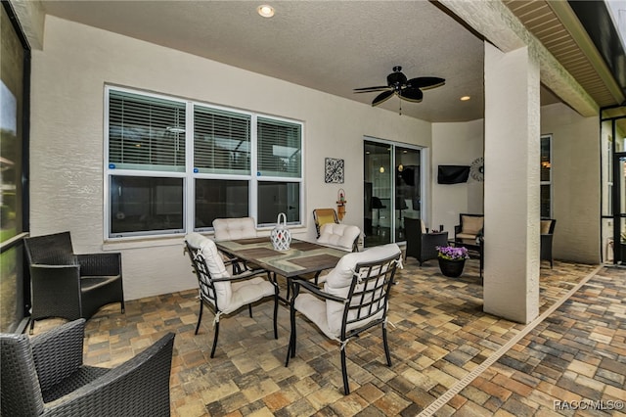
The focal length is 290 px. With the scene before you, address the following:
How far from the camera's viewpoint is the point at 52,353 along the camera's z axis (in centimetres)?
128

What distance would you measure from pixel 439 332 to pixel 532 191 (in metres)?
1.74

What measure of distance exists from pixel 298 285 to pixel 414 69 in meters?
3.75

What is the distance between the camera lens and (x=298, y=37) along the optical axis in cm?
347

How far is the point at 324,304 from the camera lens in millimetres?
2201

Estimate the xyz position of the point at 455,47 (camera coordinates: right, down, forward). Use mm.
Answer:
(1811, -2047, 3705)

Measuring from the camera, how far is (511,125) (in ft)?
9.90

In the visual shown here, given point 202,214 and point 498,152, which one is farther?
point 202,214

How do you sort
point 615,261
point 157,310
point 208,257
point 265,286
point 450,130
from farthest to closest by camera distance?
point 450,130 > point 615,261 > point 157,310 > point 265,286 > point 208,257

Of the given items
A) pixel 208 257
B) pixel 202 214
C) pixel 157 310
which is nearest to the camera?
pixel 208 257

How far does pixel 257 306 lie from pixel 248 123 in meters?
2.80

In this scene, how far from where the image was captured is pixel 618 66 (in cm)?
395

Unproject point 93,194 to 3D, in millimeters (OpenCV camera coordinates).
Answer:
(-2545, -164, 3375)

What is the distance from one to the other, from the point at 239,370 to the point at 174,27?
141 inches

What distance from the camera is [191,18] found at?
3096 mm

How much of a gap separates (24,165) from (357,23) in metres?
3.79

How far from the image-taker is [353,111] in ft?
19.2

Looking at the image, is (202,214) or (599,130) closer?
(202,214)

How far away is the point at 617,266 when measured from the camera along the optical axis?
5305mm

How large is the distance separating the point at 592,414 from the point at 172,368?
2766mm

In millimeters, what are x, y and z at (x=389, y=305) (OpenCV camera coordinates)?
(904, 1146, 3430)

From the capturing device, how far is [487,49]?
314 cm

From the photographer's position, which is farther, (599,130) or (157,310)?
(599,130)
